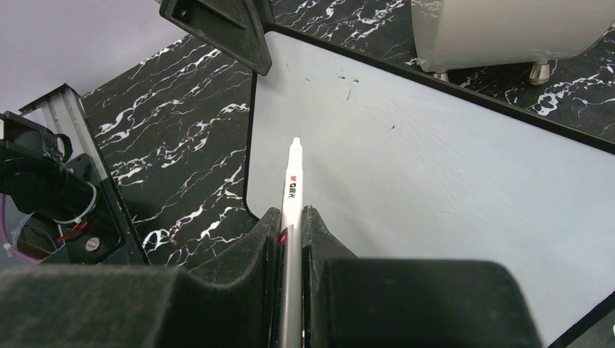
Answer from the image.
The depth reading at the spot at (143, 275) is 33 millimeters.
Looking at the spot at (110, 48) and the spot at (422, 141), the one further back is the spot at (110, 48).
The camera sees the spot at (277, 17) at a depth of 605 millimeters.
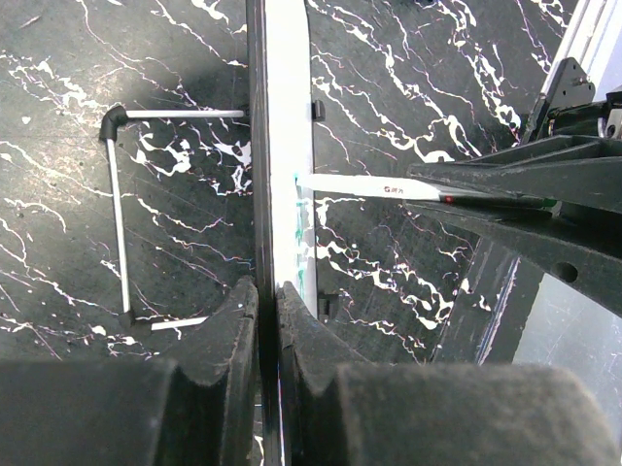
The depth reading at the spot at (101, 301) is 277 millimeters.
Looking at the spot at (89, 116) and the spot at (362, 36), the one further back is the spot at (362, 36).
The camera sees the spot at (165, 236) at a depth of 299 millimeters.
